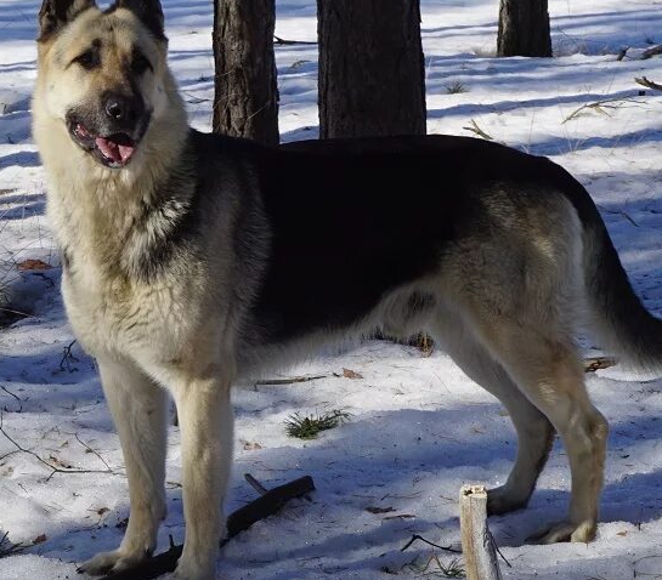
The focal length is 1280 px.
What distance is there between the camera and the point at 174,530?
16.0ft

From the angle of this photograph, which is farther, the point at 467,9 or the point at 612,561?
the point at 467,9

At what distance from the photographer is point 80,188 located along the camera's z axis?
4.39 meters

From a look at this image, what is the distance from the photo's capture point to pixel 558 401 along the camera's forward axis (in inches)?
183

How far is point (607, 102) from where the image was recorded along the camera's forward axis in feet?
37.5

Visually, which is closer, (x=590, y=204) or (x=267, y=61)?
(x=590, y=204)

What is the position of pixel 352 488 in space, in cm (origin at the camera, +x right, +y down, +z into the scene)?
(9, 80, 512)

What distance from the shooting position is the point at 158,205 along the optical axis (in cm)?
434

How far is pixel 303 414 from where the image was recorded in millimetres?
5948

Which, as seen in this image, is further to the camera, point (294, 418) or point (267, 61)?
point (267, 61)

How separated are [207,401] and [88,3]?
4.79 feet

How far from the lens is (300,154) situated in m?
4.72

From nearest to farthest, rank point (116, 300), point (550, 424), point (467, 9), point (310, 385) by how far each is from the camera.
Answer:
point (116, 300)
point (550, 424)
point (310, 385)
point (467, 9)

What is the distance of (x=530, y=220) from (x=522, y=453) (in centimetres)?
100

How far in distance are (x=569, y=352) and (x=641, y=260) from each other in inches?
134

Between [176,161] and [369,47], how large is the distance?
2632 millimetres

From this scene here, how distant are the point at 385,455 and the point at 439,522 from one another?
0.71 meters

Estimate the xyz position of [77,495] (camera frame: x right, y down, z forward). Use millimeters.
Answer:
(-998, 810, 5052)

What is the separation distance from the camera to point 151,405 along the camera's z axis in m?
4.56

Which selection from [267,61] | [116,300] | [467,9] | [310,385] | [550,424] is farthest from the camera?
[467,9]

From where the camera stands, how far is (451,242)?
15.2 ft

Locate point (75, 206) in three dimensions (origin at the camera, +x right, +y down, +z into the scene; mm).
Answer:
(-872, -285, 4393)

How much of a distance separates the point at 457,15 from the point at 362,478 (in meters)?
12.2
